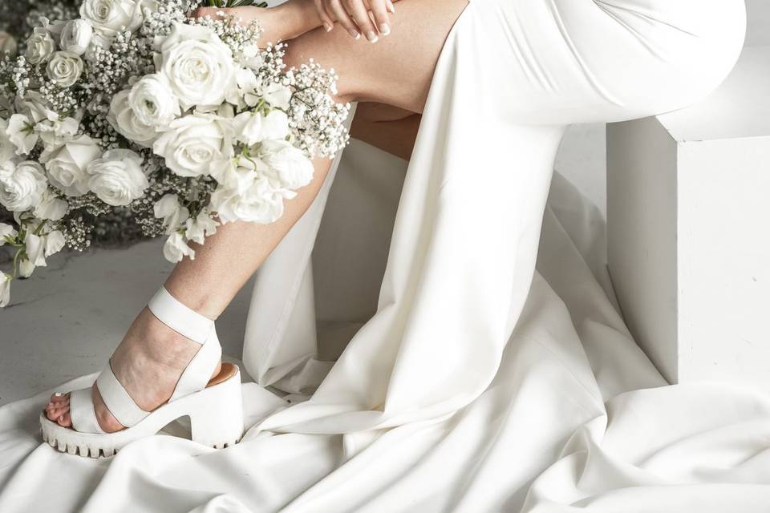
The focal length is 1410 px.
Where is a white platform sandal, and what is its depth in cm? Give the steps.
Pixel: (184, 400)
Opposite edges: (51, 445), (233, 365)
Span in pixels = √((233 − 51)² + (445 − 365)²) = 199 px
True span ≈ 21.9 cm
Depth = focal length × true span ÷ span in pixels = 1410 × 21.9 ÷ 199 = 155.2 cm
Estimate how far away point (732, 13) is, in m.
1.561
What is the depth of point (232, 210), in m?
1.350
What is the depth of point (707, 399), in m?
1.568
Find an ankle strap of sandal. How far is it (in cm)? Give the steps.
Pixel: (180, 317)
Opposite edges: (152, 298), (208, 336)
Span in pixels = √((208 − 152)² + (336 − 298)²) = 68 px
True span ≈ 7.2 cm
Depth = focal length × true span ÷ span in pixels = 1410 × 7.2 ÷ 68 = 149.3 cm
